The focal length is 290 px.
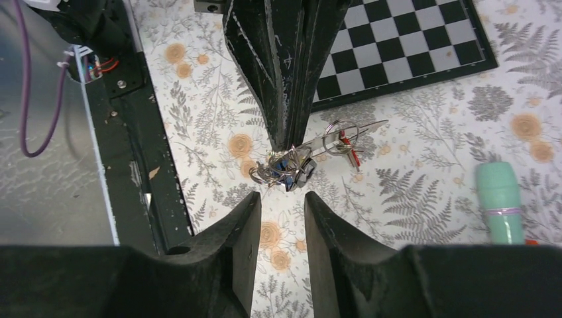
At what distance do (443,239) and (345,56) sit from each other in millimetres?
307

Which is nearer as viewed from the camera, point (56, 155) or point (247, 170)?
point (247, 170)

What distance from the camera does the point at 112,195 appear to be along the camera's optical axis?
1.561 ft

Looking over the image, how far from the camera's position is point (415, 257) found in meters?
0.032

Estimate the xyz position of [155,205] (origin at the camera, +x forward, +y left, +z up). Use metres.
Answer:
(0.465, 0.209, -0.070)

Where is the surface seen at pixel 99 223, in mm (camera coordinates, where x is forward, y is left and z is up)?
(470, 304, -101)

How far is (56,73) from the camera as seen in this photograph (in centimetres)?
53.6

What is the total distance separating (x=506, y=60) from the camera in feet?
1.429

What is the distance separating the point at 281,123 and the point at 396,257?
126mm

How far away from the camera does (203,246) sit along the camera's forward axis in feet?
0.255

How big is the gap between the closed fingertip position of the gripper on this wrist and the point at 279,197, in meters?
0.296

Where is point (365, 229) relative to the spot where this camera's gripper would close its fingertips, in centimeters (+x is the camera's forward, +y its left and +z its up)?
(26.9, -12.0, -8.0)

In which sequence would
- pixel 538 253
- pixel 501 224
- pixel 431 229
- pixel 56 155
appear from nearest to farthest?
pixel 538 253
pixel 501 224
pixel 431 229
pixel 56 155

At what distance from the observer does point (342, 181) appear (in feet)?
1.426

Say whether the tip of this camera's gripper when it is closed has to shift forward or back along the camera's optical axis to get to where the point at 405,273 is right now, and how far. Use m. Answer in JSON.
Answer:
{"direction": "back", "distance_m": 0.116}

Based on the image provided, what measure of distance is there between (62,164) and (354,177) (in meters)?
0.501

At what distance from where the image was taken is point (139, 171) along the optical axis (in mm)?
478

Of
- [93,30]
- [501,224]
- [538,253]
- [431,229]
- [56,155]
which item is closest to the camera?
[538,253]

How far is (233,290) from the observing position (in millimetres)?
75

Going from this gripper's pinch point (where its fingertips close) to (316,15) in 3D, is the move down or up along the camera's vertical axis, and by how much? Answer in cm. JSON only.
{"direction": "up", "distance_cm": 8.6}

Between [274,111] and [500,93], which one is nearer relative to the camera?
[274,111]

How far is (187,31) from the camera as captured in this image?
518 mm

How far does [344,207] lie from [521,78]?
33.1cm

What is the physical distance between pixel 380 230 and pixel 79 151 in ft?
1.703

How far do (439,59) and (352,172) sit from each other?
0.706 feet

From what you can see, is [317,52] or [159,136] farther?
[159,136]

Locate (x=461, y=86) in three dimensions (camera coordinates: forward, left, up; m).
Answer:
(0.437, -0.274, 0.117)
